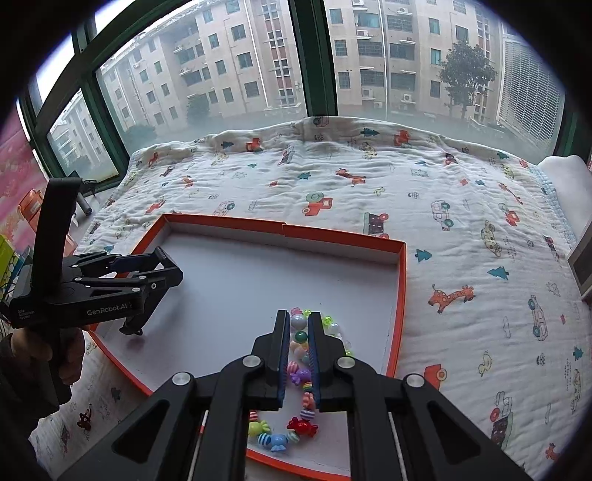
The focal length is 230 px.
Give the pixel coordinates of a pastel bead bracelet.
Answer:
[333,328]

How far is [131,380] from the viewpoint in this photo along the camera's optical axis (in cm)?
13.0

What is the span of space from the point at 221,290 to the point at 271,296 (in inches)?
2.13

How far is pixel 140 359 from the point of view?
0.173m

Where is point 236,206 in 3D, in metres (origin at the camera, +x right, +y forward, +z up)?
(-0.082, 0.298, 0.068)

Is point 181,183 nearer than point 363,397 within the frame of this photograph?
No

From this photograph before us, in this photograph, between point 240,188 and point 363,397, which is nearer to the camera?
point 363,397

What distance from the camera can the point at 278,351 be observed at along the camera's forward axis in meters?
0.088

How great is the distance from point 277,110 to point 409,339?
0.445m

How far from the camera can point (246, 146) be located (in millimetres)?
401

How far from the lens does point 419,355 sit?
0.147m

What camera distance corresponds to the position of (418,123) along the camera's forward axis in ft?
1.110

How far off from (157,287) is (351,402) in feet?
0.616

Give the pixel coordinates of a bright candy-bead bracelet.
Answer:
[281,433]

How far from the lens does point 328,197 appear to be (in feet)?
0.914

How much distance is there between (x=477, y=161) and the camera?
29.0cm

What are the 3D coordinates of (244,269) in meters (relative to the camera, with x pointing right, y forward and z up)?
(-0.054, 0.228, -0.013)

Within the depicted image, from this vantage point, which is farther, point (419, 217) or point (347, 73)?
point (347, 73)

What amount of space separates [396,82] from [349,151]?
0.176 metres
